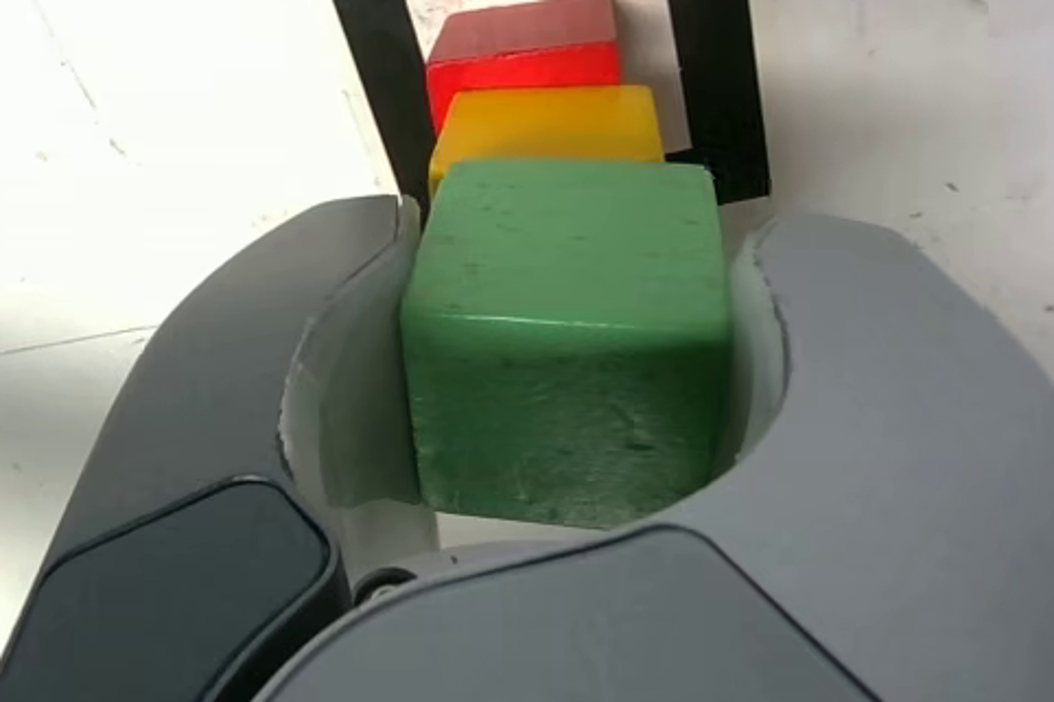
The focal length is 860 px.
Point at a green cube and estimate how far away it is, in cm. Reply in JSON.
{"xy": [567, 300], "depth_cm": 10.6}
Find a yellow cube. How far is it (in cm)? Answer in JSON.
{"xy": [539, 121], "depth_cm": 16.5}
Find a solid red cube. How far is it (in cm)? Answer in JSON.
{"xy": [552, 42], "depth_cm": 17.9}
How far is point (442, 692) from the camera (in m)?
0.054
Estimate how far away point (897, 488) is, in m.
0.063
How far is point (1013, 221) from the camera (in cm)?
22.0
